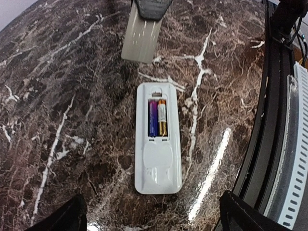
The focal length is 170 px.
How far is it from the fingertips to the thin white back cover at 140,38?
approximately 11.0 centimeters
